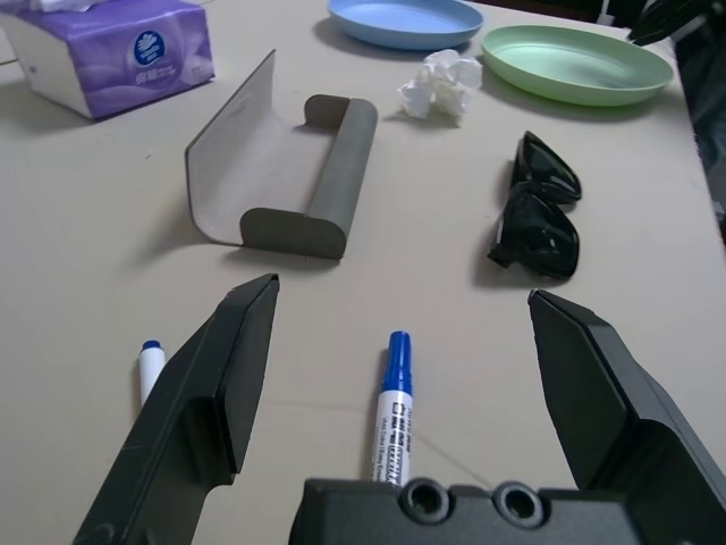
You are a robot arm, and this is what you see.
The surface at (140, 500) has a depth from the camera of 6 cm.
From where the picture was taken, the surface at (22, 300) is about 22 cm away.
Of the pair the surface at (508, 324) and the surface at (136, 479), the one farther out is the surface at (508, 324).
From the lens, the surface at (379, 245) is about 27 cm away.
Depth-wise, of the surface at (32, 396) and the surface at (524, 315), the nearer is the surface at (32, 396).
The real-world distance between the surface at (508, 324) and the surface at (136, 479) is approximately 20 cm.
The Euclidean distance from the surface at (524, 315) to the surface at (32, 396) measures 23 cm.
